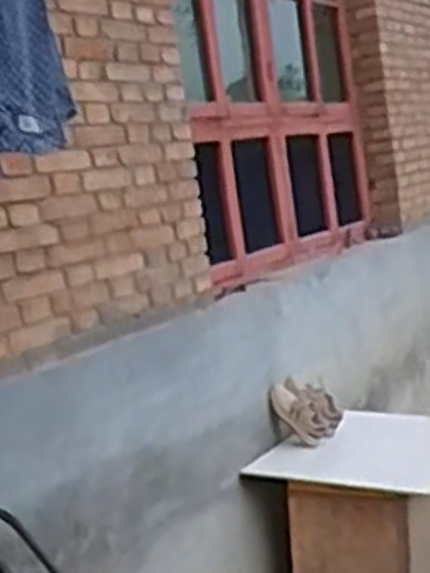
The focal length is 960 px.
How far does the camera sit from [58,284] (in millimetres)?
2597

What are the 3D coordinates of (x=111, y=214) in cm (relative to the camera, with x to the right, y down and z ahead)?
(-30.6, -21.2, 281.0)

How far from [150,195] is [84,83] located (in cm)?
41.8

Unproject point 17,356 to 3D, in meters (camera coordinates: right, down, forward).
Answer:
(-0.495, 0.173, 2.392)

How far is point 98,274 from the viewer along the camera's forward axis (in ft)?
9.005

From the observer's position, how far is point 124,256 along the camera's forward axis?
2.843m

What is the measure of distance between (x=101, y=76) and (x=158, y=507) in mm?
1271

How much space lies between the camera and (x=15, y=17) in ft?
4.227

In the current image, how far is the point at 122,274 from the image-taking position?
9.284ft

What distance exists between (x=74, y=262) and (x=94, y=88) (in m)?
0.530

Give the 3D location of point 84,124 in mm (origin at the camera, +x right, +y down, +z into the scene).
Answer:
(-380, -474, 2767)

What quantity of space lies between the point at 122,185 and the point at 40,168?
15.45 inches

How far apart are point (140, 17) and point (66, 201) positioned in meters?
0.647

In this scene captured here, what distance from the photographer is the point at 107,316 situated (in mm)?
2744

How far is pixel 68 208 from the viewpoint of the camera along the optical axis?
8.684ft

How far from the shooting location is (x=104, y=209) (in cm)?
277.7

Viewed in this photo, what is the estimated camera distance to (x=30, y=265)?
2491 mm
